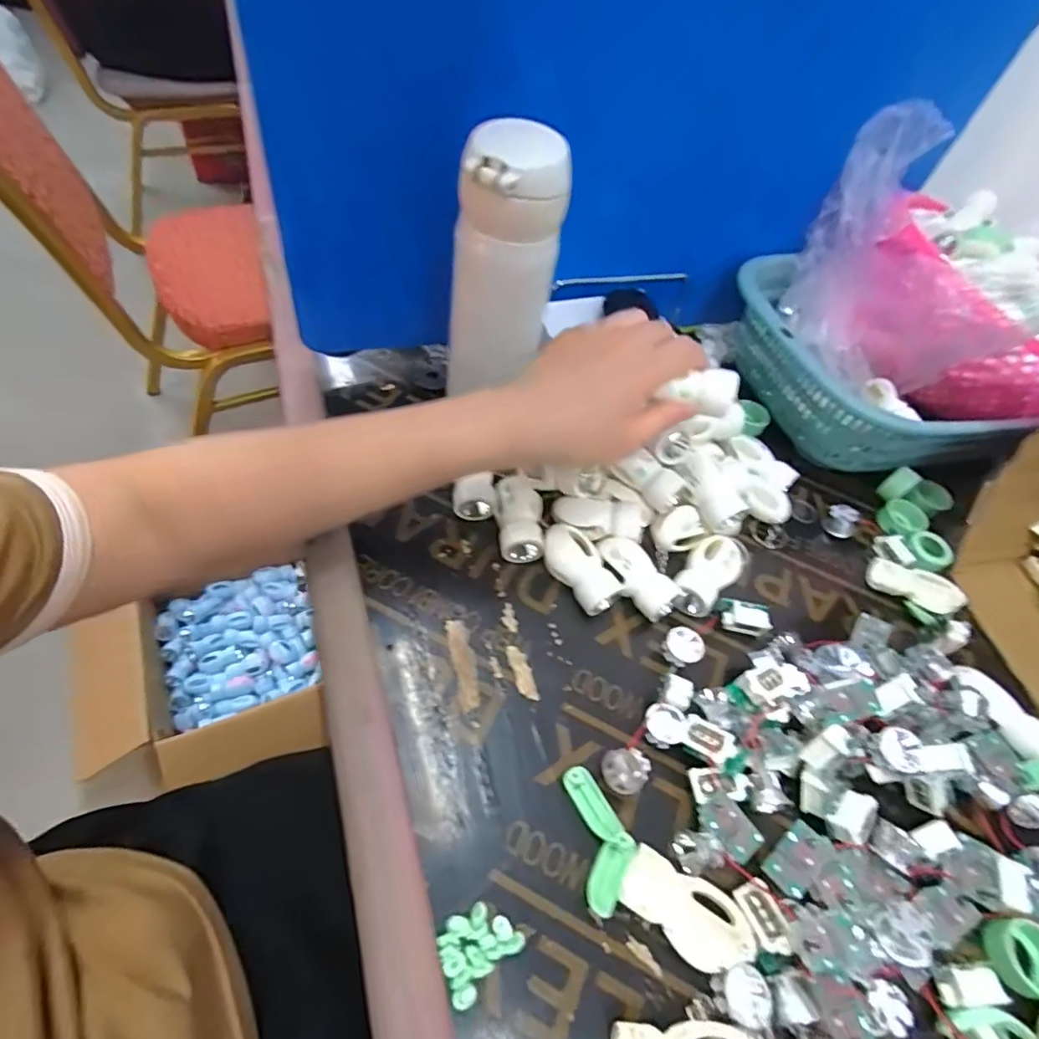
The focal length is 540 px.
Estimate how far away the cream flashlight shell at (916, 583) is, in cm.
42.4
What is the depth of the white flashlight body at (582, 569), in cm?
38.1
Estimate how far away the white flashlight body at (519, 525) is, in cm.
39.9
